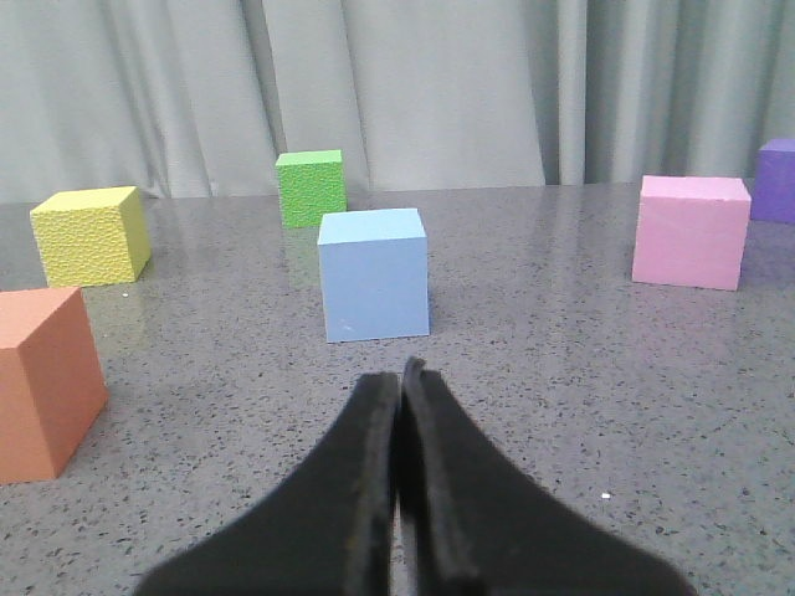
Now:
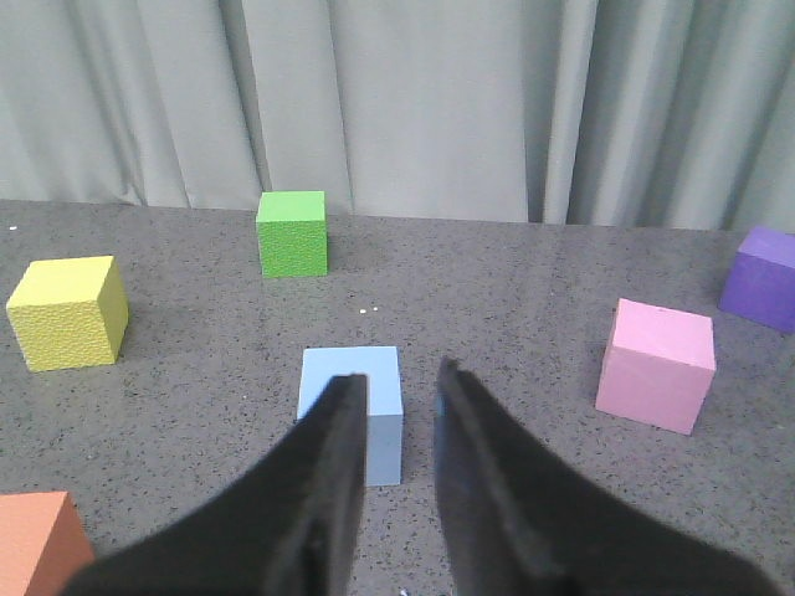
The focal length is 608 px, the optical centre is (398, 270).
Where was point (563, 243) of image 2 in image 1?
[583, 194]
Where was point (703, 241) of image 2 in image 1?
hidden
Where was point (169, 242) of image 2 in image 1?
[192, 215]
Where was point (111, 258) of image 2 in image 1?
[134, 187]
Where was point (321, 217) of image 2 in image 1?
[338, 160]
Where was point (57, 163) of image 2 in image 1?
[88, 160]
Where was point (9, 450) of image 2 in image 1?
hidden
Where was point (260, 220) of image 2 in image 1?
[279, 167]
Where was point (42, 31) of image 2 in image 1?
[79, 28]
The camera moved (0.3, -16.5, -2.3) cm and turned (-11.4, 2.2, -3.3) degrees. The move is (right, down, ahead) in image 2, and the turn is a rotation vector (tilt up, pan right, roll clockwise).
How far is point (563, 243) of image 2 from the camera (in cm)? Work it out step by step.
In image 1: (583, 194)
Lens distortion: small
Corrected for the turn = (583, 194) rotated by (11.4, -2.2, 3.3) degrees = (573, 79)
Parallax in y = 79 - 243 = -164 px
Pixels from centre = 79 - 270 = -191 px
Depth = (focal length × move down - pixels from centre × move ahead) / parallax = (608 × (-16.5) - (-191) × (-2.3)) / (-164) = (-10032 - 439.3) / (-164) = -10471.3 / (-164) = 63.8 cm
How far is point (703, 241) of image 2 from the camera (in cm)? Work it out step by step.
In image 1: hidden, so can't triangulate
Depth ≈ 64.5 cm
